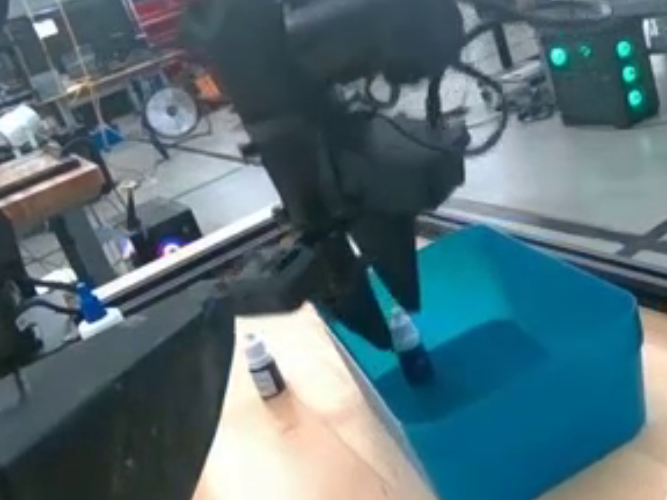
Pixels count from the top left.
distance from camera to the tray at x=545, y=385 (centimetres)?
about 33.7 centimetres
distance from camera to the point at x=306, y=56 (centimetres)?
about 36.6 centimetres
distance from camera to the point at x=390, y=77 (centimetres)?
about 35.4 centimetres
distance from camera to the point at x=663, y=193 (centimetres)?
about 252.9 centimetres
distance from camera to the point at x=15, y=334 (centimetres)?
about 70.4 centimetres
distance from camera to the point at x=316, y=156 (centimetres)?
about 39.6 centimetres
